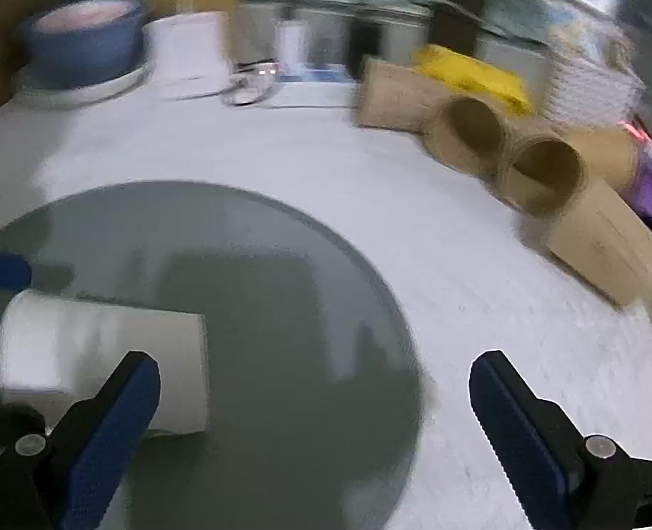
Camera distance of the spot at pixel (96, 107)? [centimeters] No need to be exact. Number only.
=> 41
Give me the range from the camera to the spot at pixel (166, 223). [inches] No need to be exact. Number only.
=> 12
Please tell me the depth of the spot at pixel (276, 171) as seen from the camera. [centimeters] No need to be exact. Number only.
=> 36
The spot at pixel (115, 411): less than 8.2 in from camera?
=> Yes
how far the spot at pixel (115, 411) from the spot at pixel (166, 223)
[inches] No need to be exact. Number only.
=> 9
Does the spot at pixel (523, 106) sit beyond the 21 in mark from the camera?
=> No
